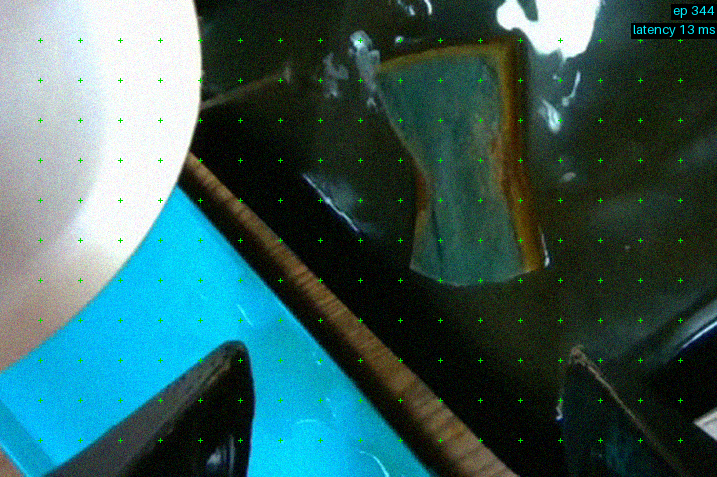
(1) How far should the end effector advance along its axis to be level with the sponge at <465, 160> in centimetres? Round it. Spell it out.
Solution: fourteen centimetres
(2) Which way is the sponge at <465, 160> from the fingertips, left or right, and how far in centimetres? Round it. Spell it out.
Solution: two centimetres to the right
